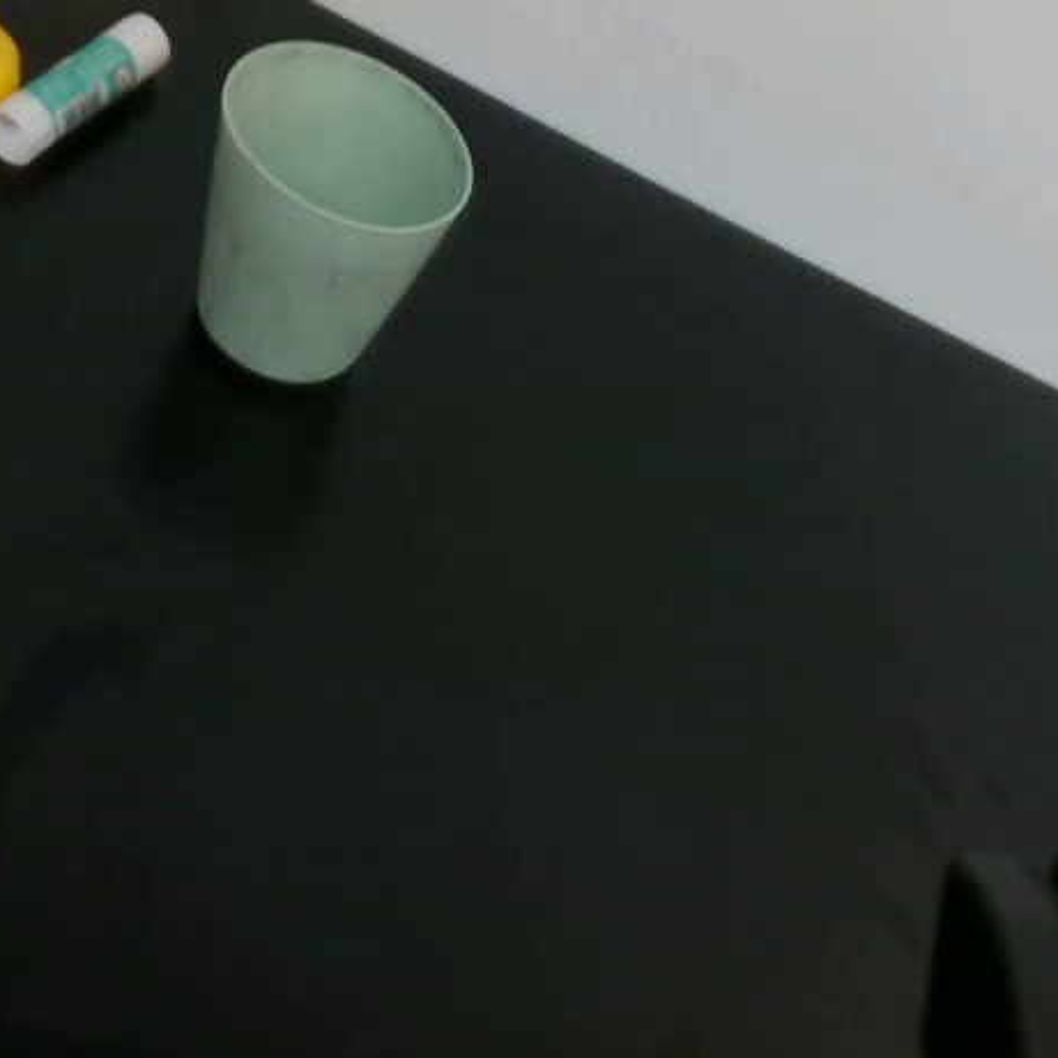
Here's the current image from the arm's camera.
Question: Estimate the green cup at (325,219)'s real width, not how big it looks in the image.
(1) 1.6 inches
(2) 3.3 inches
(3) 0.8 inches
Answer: (2) 3.3 inches

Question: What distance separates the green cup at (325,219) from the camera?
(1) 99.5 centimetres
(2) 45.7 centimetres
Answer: (2) 45.7 centimetres

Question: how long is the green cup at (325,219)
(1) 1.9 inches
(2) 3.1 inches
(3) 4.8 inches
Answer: (3) 4.8 inches

